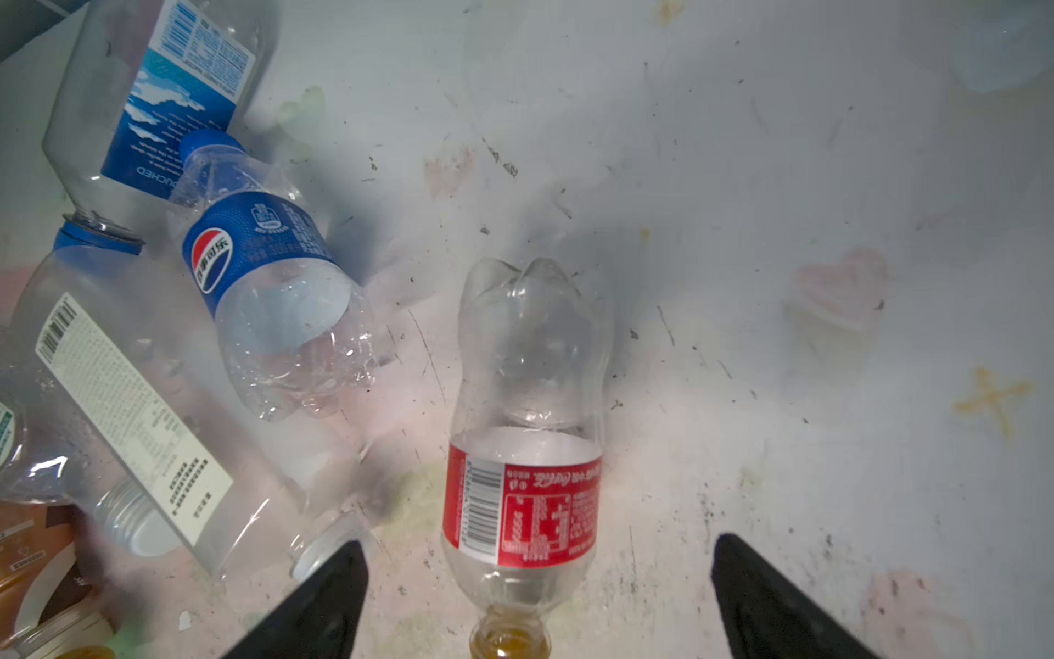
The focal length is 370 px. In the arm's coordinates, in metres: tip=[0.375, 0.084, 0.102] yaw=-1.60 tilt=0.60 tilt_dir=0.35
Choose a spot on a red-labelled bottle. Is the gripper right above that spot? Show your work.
Red-labelled bottle: at (525, 495)
Spot straight below the gripper: (554, 514)
Offset right in the image ≈ -0.009 m
Offset up in the image ≈ 0.007 m
Image right, in the arm's axes = (cos(yaw), sin(yaw)) = (cos(-1.60), sin(-1.60)) = (-0.029, -1.000)
Image up, in the arm's axes = (-sin(yaw), cos(yaw)) = (1.000, -0.029)
Move = offset right × image right + offset up × image up = -0.009 × (-0.029, -1.000) + 0.007 × (1.000, -0.029) = (0.007, 0.009) m
Target = tip + move = (0.375, 0.084) + (0.007, 0.009) = (0.382, 0.093) m
Distance to move = √(0.007² + 0.009²) = 0.011 m
Lined up (within 0.02 m)? 0.011 < 0.02, so yes
